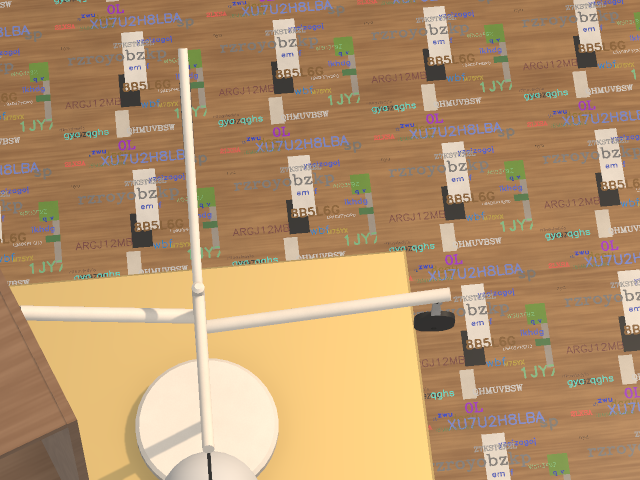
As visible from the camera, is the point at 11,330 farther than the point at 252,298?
No

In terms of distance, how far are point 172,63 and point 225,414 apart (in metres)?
1.134

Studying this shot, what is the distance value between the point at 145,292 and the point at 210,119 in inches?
39.93

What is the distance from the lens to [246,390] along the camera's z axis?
1.934m

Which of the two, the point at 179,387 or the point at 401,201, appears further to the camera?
the point at 401,201

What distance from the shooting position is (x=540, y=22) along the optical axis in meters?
3.035

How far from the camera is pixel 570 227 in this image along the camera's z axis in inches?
115.41

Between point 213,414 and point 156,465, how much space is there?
0.188 feet

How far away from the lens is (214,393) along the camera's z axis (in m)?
1.932

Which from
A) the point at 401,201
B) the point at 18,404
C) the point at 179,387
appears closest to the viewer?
the point at 18,404

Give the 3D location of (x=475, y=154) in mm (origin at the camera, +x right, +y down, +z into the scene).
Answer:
(177, -97, 2966)

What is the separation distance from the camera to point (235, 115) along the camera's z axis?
2.980 m

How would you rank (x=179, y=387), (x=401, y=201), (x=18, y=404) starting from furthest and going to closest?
1. (x=401, y=201)
2. (x=179, y=387)
3. (x=18, y=404)

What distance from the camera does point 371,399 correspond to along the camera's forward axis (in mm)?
1947

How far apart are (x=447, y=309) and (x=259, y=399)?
38.45 inches

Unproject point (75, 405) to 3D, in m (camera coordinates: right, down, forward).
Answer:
(-0.182, 0.123, 1.941)

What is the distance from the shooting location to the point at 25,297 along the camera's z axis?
6.481 ft

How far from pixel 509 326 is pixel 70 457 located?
139.3cm

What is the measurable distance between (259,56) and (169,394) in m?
1.128

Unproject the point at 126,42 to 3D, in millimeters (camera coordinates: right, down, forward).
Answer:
(-224, -228, 3015)

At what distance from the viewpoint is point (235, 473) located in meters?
1.695

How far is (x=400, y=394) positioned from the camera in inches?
76.75
